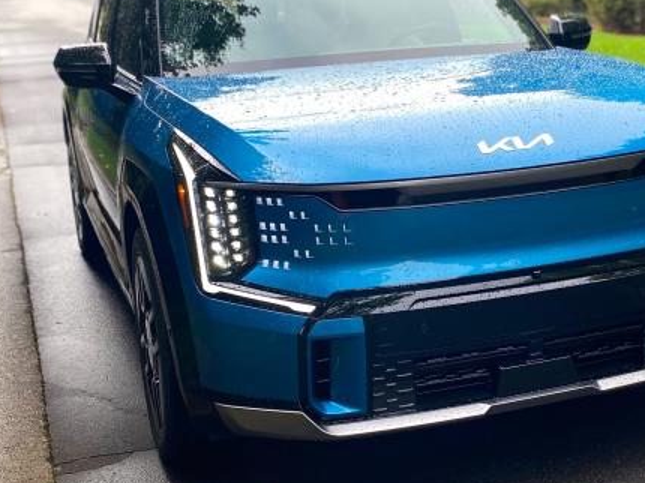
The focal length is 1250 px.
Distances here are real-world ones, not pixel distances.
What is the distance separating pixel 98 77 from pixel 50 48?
23.1 meters

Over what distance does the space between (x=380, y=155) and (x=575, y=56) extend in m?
1.66

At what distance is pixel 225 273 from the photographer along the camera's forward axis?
12.6 feet

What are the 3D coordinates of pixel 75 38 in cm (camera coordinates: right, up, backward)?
(-570, 473, -2968)

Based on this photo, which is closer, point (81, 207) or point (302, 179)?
point (302, 179)

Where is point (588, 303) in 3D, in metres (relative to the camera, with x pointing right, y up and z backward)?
(0.82, -0.19, -3.81)

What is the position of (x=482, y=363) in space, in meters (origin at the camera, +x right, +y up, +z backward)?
(0.49, -0.37, -3.77)

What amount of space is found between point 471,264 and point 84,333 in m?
3.23

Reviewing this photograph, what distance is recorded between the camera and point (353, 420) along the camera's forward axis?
12.3 feet

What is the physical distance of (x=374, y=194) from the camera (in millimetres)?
3695

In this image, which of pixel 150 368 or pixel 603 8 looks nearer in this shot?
pixel 150 368

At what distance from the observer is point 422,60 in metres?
5.03

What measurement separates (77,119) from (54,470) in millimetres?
3069

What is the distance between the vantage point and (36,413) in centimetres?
529

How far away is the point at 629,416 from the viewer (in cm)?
464

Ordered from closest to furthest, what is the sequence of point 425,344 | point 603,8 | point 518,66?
1. point 425,344
2. point 518,66
3. point 603,8

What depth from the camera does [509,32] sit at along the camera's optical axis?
551 cm

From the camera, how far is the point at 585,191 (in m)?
3.84

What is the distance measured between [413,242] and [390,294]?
172mm

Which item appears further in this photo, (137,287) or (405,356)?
(137,287)

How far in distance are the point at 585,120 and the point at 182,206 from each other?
4.33 ft

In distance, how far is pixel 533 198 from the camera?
3779 millimetres

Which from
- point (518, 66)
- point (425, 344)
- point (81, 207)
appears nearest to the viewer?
point (425, 344)
